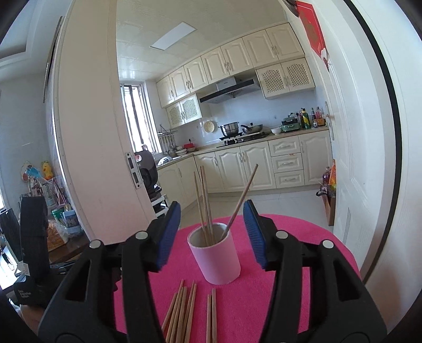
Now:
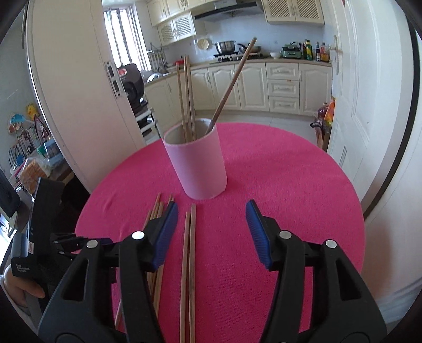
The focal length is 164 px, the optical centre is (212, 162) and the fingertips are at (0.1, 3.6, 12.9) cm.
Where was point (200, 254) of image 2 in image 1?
[221, 326]
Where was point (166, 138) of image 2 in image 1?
[189, 239]
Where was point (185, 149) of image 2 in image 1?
[206, 249]
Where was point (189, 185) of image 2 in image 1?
[209, 274]
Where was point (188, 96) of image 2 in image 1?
[206, 206]
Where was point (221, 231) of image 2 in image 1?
[238, 308]
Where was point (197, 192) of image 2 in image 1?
[216, 279]
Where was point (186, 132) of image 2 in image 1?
[206, 233]
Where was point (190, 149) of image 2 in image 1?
[210, 249]
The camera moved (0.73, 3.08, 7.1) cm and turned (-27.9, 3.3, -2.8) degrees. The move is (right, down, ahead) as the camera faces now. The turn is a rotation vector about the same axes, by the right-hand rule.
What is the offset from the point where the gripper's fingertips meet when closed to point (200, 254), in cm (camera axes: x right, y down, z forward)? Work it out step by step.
Match in image 1: (221, 326)
Lens distortion: too large to triangulate
Depth ≈ 18.3 cm
Right of the camera ≈ -1.5 cm
Down from the camera ≈ 11.6 cm
From the fingertips = (right, down, depth) − fingertips = (-1.5, 11.6, 18.3) − (0.1, 3.6, 12.9) = (-1.6, 8.0, 5.4) cm
Between the fingers? no
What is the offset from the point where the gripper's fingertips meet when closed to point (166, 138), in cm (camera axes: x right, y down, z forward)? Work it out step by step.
Match in image 1: (189, 239)
Lens distortion: too large to triangulate
Depth ≈ 22.5 cm
Right of the camera ≈ -6.6 cm
Down from the camera ≈ -3.5 cm
From the fingertips = (right, down, depth) − fingertips = (-6.6, -3.5, 22.5) − (0.1, 3.6, 12.9) = (-6.7, -7.1, 9.6) cm
Between the fingers? no
